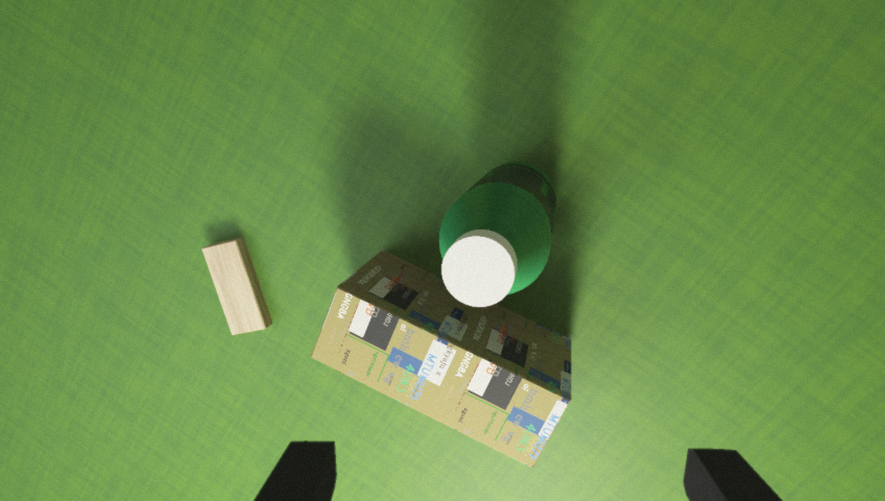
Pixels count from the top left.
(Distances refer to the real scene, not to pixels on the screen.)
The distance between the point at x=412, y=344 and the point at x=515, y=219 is 11.7 cm.
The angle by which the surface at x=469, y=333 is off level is 90 degrees.
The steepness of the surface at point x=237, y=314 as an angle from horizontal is 0 degrees.
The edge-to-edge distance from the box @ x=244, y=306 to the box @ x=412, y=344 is 7.5 cm.
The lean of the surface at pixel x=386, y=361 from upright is 90 degrees.
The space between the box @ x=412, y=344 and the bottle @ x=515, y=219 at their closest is 4.5 cm.
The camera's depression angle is 71 degrees.
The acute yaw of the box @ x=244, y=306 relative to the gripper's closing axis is 75 degrees.
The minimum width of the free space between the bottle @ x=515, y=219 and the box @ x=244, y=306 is 18.1 cm.
